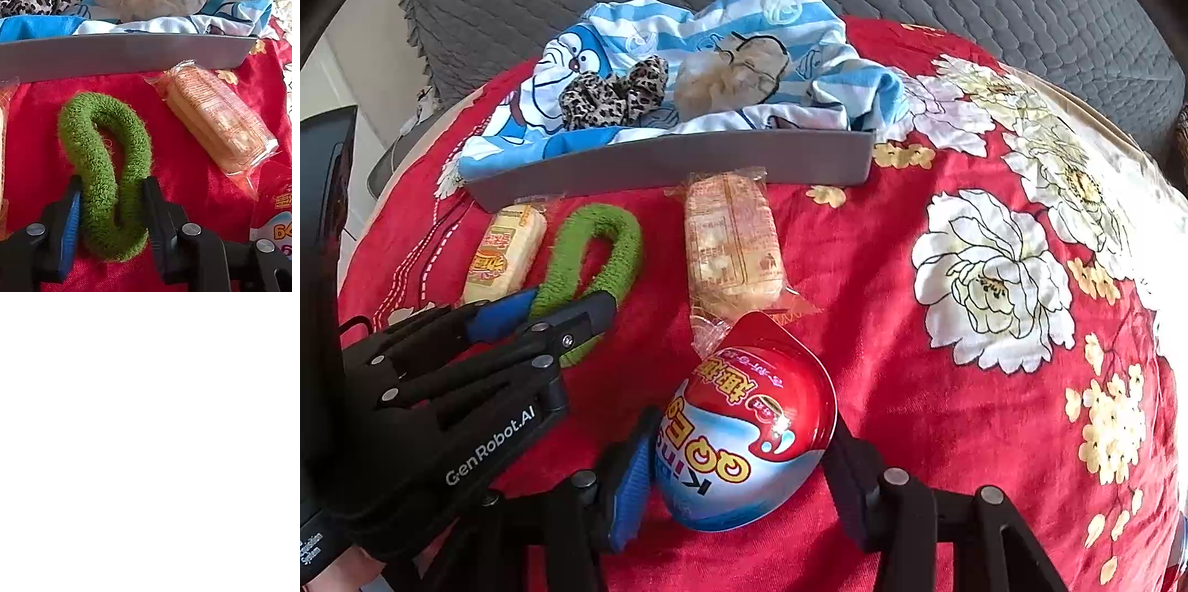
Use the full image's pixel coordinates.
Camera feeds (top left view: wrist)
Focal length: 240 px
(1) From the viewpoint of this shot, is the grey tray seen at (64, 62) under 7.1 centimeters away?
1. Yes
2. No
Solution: 2
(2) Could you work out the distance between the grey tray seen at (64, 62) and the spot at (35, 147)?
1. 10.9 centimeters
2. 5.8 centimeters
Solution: 2
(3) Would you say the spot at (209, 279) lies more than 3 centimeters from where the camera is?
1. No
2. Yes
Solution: 2
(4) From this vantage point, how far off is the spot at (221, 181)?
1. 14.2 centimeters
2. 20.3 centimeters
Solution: 1
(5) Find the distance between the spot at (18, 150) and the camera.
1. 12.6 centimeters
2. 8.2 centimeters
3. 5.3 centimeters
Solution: 1
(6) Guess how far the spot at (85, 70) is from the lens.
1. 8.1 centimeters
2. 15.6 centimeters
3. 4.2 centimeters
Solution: 2
